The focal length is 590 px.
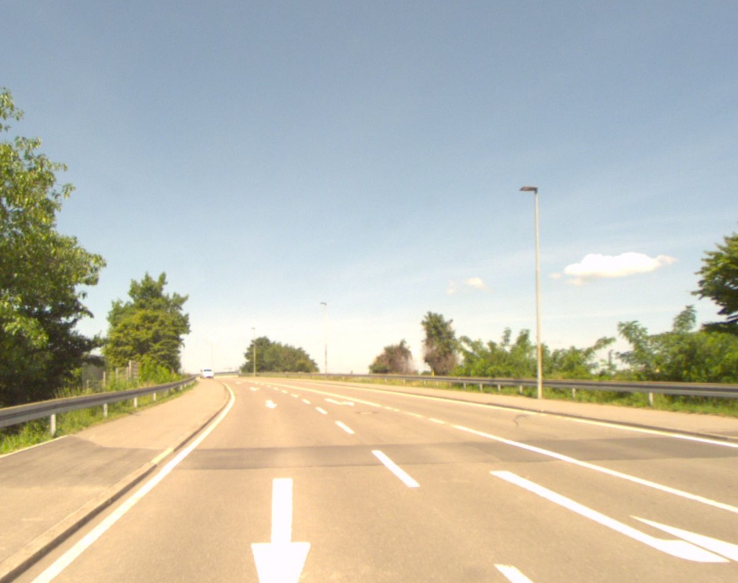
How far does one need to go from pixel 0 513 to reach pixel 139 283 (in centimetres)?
5046

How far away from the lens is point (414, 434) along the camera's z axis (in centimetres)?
1371

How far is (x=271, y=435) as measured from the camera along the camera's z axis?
1366 cm

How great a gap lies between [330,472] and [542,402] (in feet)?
50.6

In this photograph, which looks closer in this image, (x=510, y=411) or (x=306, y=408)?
(x=510, y=411)

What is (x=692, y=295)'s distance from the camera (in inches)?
755

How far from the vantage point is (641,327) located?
2072 centimetres

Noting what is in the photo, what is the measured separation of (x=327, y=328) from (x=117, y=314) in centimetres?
2100

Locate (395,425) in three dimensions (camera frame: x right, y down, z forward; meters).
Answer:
(0.58, 3.67, 16.03)

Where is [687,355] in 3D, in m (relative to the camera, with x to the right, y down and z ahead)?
(8.77, 1.94, 18.20)

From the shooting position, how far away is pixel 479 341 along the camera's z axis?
33.6 m

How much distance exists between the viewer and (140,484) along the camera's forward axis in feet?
24.7

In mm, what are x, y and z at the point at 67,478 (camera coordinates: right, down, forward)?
(-4348, 2643, 7555)

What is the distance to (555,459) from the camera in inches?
400

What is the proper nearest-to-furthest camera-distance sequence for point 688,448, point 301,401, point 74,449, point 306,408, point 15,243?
point 74,449
point 688,448
point 15,243
point 306,408
point 301,401

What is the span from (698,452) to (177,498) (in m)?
9.00

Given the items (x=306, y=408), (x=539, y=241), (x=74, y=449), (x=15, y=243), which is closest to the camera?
(x=74, y=449)

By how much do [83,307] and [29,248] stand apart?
469cm

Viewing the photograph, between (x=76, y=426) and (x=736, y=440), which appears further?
(x=76, y=426)

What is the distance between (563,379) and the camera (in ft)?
77.8

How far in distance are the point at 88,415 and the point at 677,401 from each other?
646 inches

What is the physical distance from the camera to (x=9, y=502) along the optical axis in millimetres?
6083

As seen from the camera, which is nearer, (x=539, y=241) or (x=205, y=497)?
(x=205, y=497)
